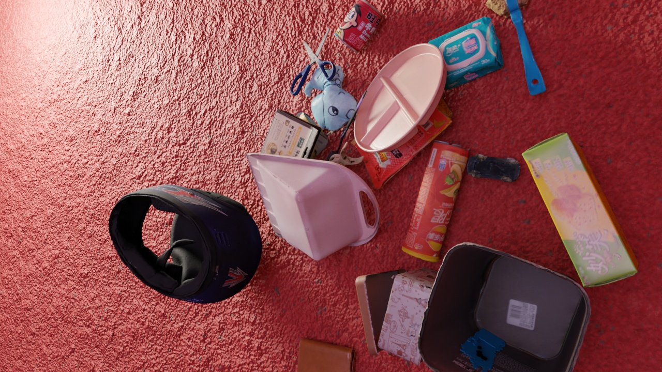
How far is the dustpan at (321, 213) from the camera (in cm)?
98.6
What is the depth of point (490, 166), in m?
0.82
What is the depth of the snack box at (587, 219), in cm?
70.9
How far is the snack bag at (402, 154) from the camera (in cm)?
93.2
